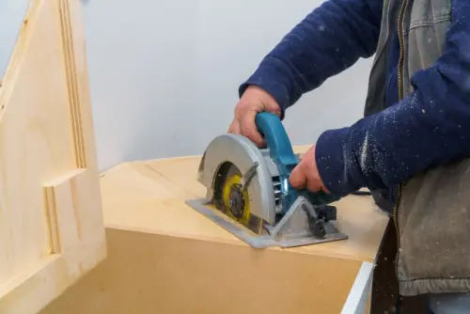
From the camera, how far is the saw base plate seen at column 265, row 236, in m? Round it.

1.40 metres

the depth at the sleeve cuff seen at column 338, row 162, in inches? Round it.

51 inches

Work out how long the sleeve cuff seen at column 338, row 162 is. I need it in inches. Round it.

4 inches

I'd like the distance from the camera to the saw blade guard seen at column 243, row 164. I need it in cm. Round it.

143 centimetres

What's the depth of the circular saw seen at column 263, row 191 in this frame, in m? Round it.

1.39 metres

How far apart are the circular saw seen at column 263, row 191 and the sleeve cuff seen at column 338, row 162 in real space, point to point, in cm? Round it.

16 centimetres

